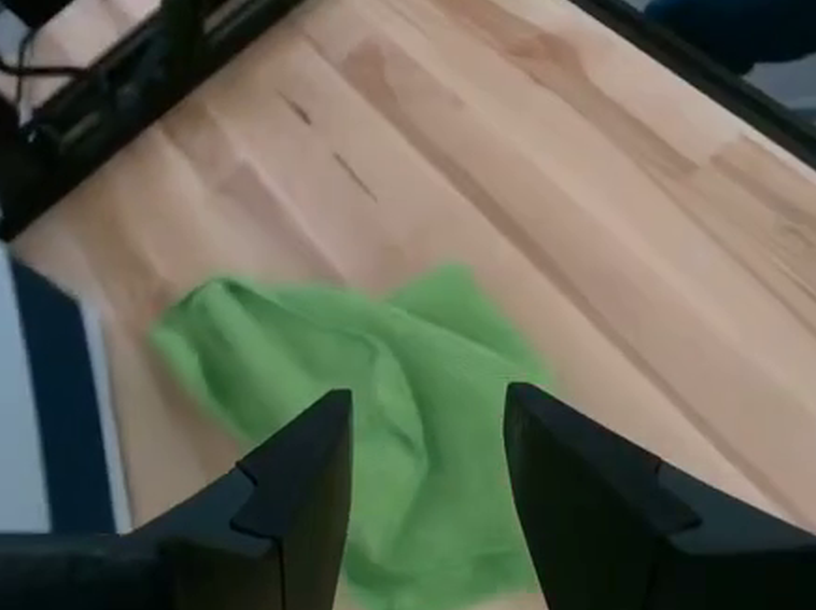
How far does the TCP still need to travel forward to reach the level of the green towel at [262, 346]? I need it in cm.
19 cm

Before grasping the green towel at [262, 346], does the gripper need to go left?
yep

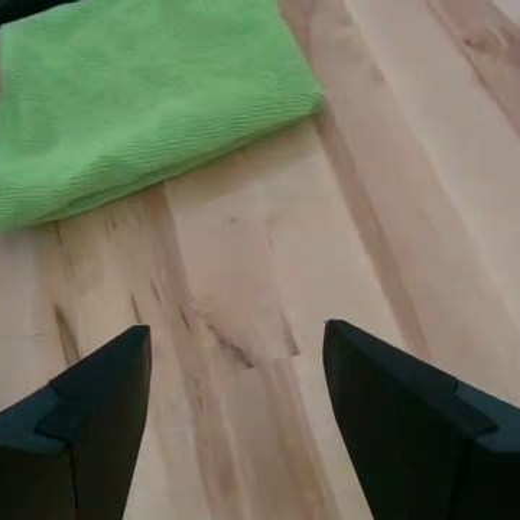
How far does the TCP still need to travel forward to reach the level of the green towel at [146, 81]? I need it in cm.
21 cm

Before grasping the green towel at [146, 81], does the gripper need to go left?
yep

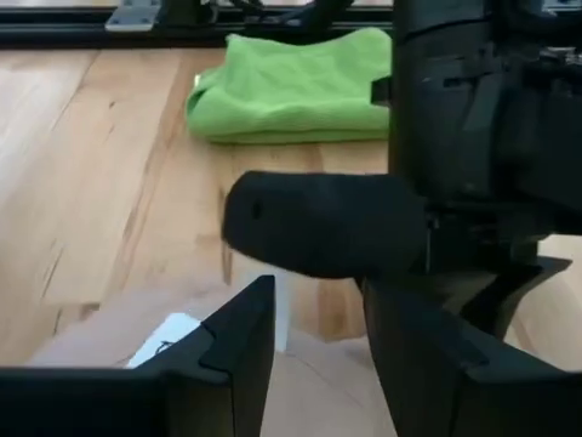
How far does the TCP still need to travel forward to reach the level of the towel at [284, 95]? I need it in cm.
26 cm

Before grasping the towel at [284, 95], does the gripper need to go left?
yep

